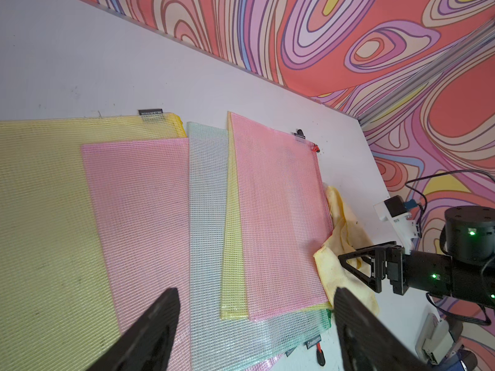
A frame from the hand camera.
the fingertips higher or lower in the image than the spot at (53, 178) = lower
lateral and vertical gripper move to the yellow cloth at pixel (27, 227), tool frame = left by 223 millimeters, then down by 41 millimeters
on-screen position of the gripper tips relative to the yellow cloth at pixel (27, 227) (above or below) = below
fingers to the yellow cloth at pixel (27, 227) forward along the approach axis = 101 millimeters
